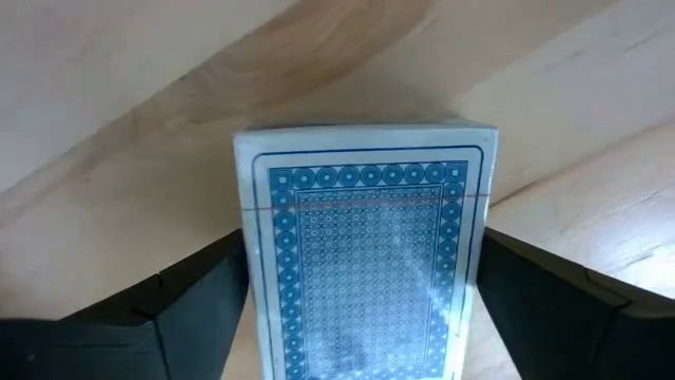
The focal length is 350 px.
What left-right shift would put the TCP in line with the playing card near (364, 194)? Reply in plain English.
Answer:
Just about 0.3 cm left.
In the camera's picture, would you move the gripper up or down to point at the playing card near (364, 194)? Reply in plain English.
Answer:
I'd say up.
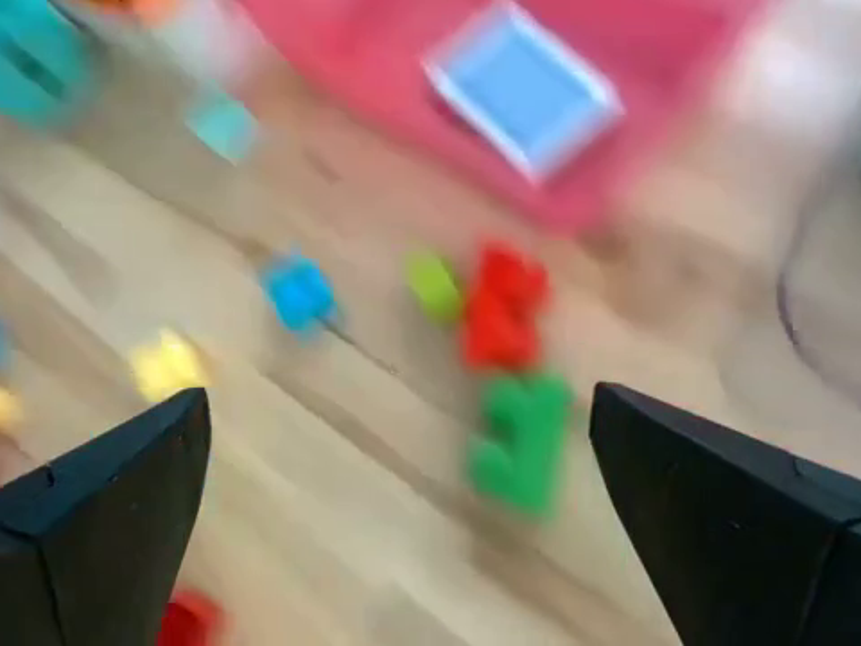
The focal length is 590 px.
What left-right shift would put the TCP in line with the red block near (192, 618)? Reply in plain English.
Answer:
Just about 9.7 cm left.
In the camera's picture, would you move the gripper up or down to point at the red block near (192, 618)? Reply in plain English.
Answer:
I'd say down.
